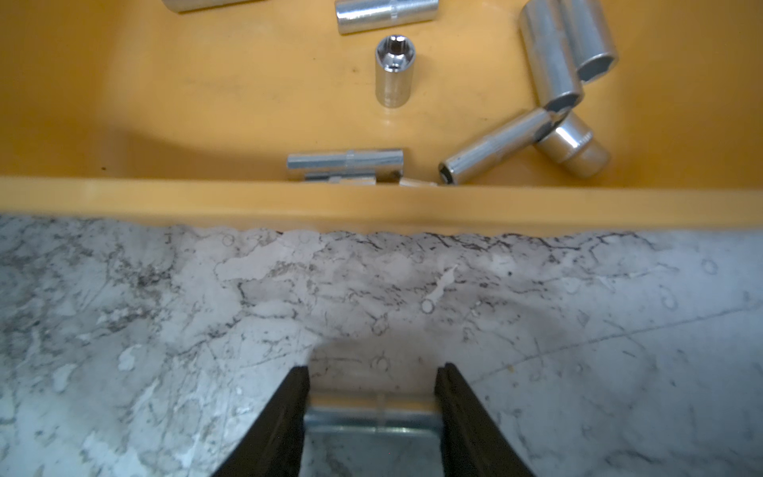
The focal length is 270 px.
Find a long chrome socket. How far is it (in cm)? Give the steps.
Pixel: (523, 131)
Opposite edges: (442, 178), (552, 115)
Size in the image = √((552 − 442)² + (178 − 115)²) = 127 px
Actual size ≈ 5.0 cm
Distance from the camera = focal length × actual size / size in the image = 270 × 5.0 / 127 = 10.6 cm
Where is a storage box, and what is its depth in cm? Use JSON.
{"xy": [160, 108], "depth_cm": 12.4}
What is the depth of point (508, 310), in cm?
10.3
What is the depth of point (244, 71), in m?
0.13
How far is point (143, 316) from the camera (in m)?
0.11
